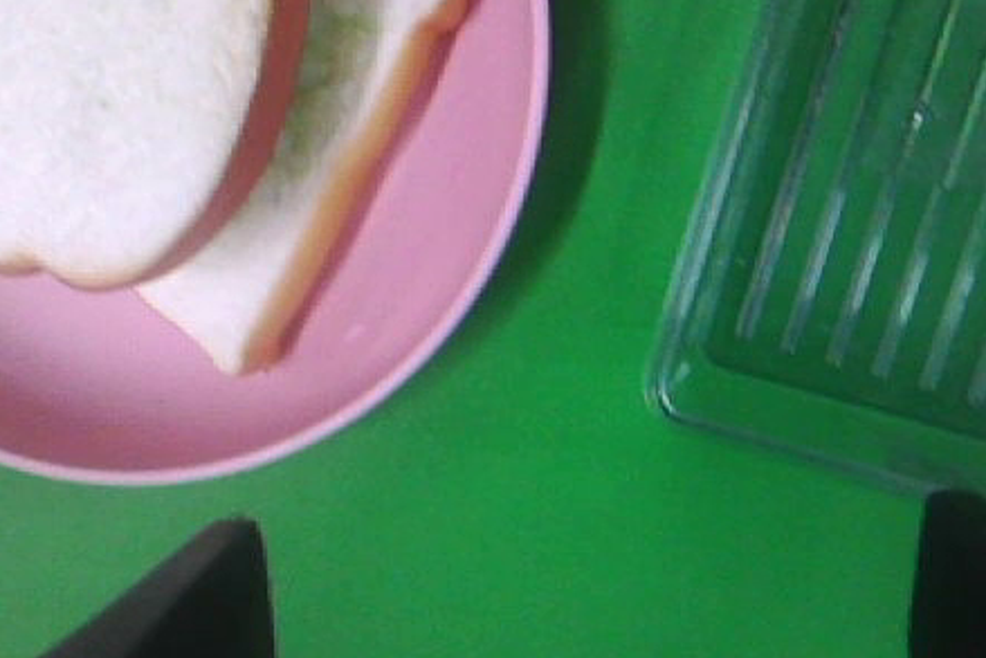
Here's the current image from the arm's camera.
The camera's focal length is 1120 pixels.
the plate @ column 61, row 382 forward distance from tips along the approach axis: 6.3 inches
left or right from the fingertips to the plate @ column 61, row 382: Left
